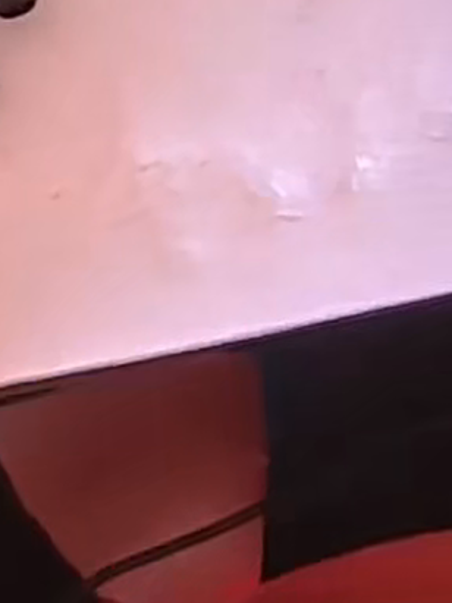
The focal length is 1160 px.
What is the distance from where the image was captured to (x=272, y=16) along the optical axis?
0.345 m

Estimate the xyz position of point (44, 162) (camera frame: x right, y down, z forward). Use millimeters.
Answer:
(-52, -40, 338)

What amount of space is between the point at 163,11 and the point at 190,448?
22.57 inches

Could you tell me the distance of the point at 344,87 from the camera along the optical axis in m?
0.341

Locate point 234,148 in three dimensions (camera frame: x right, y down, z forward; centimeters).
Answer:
(0.2, -4.4, 33.8)

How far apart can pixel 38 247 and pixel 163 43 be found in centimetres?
7.0

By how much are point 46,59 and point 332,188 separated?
0.091 meters

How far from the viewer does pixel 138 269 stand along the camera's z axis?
0.330 m

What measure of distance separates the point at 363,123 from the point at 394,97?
0.039 feet

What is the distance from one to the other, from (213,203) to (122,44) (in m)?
0.054

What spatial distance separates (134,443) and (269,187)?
571 mm

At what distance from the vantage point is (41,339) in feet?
1.074

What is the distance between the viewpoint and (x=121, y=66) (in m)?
0.343

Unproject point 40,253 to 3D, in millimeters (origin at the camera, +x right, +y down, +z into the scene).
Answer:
(-52, -13, 331)

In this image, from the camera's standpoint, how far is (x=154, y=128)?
34.0cm

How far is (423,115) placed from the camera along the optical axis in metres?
0.338

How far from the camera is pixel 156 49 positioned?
34.4 centimetres

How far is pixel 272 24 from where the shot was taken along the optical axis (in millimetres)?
345
